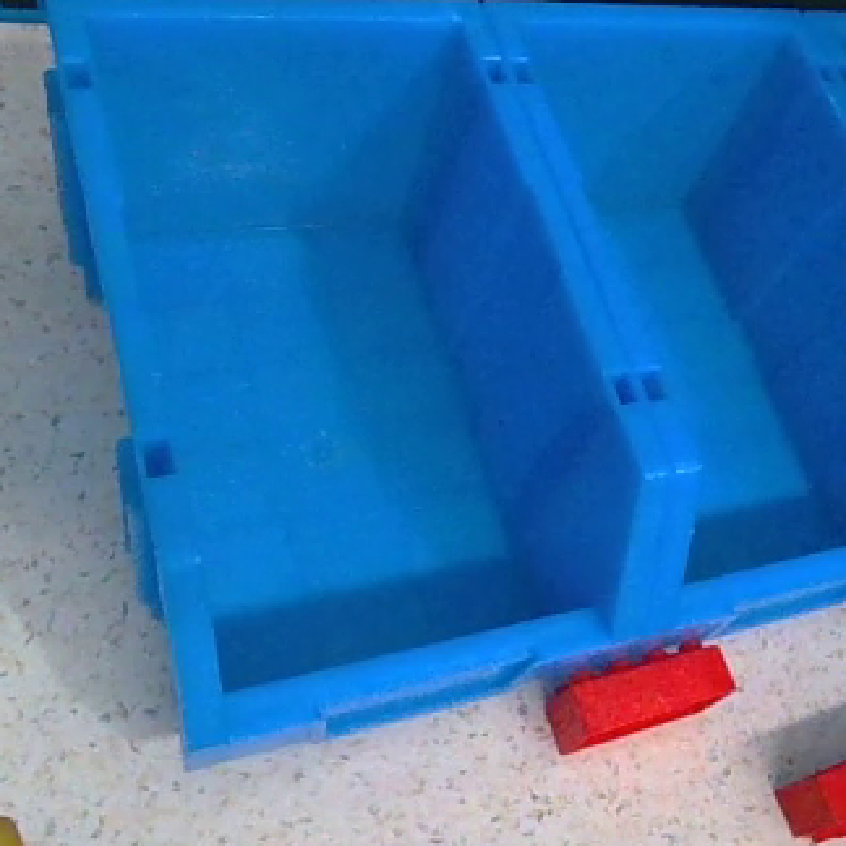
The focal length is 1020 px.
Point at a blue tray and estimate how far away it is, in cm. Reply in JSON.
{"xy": [560, 340], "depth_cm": 34.0}
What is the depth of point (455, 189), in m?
0.403
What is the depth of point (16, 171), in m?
0.419
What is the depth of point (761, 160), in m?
0.463
